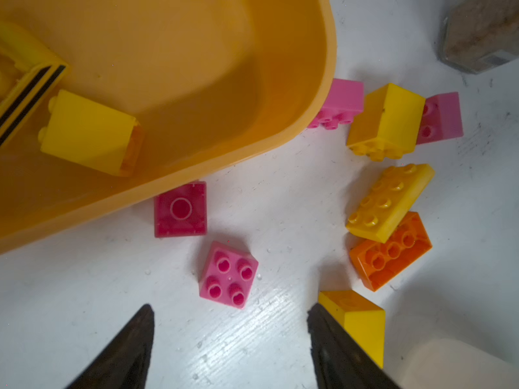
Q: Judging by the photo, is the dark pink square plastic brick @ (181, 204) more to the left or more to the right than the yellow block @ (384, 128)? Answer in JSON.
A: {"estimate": "left"}
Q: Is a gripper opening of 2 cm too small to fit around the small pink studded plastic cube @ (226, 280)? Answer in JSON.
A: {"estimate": true}
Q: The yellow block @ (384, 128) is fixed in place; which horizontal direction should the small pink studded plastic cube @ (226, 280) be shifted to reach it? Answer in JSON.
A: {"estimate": "right"}
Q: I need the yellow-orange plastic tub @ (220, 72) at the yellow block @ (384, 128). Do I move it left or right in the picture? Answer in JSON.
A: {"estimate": "right"}
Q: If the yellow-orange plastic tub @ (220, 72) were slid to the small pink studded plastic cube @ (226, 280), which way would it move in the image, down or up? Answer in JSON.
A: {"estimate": "down"}
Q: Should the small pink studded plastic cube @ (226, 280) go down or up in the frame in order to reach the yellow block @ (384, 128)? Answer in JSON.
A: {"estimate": "up"}
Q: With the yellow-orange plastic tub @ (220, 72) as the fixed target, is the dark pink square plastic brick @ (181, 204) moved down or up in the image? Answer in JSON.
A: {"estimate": "up"}
